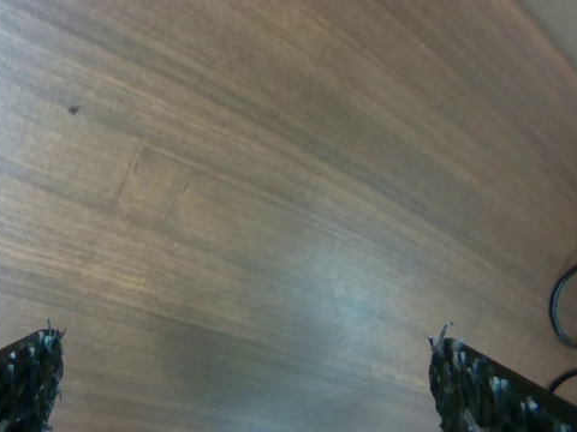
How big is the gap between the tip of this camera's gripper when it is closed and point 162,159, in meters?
0.19

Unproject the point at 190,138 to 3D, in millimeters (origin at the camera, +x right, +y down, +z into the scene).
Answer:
(-68, -54, 265)

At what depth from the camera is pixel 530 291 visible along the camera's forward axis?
1.526ft

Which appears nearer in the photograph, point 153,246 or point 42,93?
point 42,93

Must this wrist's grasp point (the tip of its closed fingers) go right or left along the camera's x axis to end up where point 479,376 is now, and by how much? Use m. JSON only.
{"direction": "right", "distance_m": 0.048}

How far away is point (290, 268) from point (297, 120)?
0.380ft

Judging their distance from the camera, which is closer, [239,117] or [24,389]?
[24,389]

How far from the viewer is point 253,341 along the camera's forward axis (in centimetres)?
30.5

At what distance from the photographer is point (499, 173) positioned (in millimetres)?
417

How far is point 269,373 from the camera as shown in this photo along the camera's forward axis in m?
0.32

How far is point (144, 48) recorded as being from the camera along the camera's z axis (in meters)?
0.24

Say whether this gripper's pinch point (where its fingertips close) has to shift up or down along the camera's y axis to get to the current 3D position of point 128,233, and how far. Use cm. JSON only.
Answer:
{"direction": "up", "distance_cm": 2.2}

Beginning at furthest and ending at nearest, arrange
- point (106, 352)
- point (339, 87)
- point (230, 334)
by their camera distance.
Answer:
point (339, 87) → point (230, 334) → point (106, 352)

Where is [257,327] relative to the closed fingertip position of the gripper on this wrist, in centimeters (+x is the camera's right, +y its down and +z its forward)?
(-1.5, 5.3, 21.1)

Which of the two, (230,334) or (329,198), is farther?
(329,198)

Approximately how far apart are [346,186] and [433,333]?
0.18 m

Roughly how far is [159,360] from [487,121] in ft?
1.22

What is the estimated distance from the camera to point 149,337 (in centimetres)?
26.6

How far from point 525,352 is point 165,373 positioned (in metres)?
0.42

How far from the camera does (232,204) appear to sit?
28.4 cm

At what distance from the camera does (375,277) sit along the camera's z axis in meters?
0.36

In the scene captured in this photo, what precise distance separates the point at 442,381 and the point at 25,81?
0.836 ft

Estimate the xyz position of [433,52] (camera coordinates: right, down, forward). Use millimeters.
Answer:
(128, -146, 358)

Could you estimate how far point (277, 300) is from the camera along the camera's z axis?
0.31 metres

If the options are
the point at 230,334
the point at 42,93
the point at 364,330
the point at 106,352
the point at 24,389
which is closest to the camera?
the point at 24,389

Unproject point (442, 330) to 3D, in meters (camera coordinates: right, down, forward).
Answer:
(0.154, 0.115, 0.405)

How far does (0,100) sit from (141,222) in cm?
10.8
